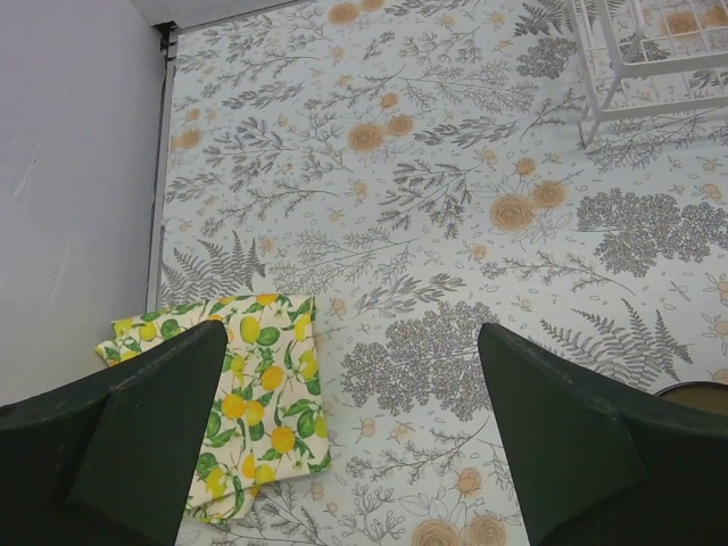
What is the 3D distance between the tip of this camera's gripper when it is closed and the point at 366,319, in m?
0.281

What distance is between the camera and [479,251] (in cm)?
43.0

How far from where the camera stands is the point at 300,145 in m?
0.517

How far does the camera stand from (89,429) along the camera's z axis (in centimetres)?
7.4

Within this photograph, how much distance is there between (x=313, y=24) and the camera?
582mm

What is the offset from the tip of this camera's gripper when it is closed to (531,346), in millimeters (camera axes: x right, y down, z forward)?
(48, 0, -32)

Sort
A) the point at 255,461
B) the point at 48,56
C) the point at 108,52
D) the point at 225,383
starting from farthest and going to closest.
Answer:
the point at 108,52 > the point at 48,56 > the point at 225,383 > the point at 255,461

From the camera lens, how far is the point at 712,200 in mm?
404

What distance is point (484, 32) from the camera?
522mm

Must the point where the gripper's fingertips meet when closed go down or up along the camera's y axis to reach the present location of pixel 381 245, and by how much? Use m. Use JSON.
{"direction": "up", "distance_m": 0.050}

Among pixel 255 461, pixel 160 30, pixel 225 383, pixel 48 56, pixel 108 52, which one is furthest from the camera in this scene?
pixel 160 30

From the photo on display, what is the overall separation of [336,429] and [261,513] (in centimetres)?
9.7

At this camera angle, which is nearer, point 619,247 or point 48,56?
point 619,247

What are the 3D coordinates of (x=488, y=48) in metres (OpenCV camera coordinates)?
(0.155, -0.265, 0.513)

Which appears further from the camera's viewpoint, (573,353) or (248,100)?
(248,100)

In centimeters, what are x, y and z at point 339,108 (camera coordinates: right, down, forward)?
(-1.8, -19.9, 52.4)

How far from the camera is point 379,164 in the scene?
48.7cm

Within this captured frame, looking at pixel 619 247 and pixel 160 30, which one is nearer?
pixel 619 247

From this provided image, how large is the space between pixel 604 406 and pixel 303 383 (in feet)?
1.063

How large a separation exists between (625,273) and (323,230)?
11.39 inches

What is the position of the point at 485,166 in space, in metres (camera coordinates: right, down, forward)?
(0.135, -0.115, 0.461)

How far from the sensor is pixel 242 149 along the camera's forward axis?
531 millimetres

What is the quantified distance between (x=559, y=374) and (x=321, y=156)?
0.446m

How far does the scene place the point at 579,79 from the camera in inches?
18.70

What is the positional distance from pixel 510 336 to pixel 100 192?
489mm

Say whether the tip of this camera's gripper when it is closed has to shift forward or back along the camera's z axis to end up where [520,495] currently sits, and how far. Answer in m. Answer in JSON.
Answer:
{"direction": "back", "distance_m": 0.035}

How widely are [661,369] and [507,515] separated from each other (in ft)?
0.574
